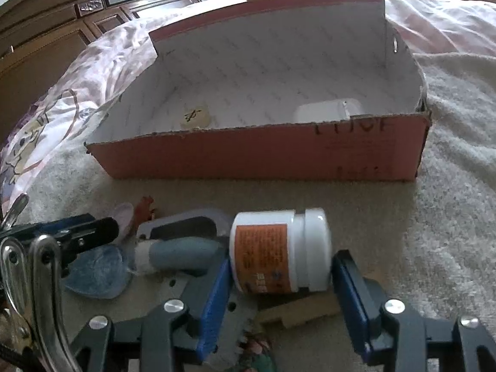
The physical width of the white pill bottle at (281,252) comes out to 4.3cm.
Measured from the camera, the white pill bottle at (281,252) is 10.7cm away.
